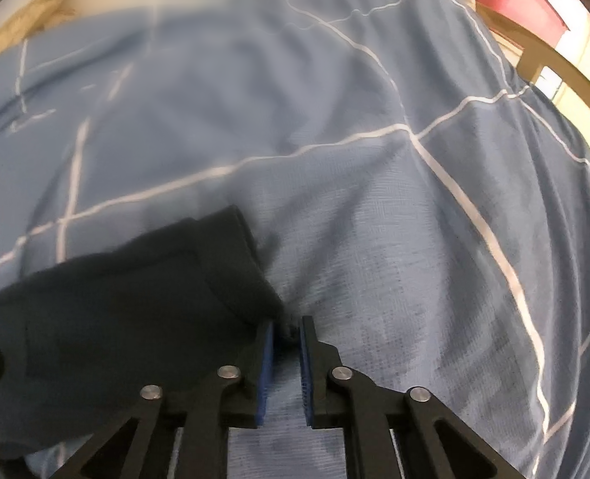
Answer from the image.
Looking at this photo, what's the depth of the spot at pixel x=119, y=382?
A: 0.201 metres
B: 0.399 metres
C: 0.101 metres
C: 0.101 metres
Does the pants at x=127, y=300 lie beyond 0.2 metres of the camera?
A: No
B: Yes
A: No
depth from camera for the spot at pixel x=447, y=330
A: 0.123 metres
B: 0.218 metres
A: 0.123 metres
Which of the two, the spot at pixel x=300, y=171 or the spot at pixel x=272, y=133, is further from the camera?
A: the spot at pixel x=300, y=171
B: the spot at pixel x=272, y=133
B: the spot at pixel x=272, y=133
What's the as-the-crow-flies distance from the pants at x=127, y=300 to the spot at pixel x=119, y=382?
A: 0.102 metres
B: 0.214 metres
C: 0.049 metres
C: 0.049 metres
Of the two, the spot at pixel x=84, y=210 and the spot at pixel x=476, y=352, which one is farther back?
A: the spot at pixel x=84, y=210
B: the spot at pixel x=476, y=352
A: the spot at pixel x=84, y=210
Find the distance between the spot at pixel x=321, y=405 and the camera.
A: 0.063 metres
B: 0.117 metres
A: 0.063 metres
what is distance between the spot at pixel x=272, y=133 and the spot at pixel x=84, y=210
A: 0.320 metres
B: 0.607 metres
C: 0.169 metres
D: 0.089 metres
C: 0.169 metres
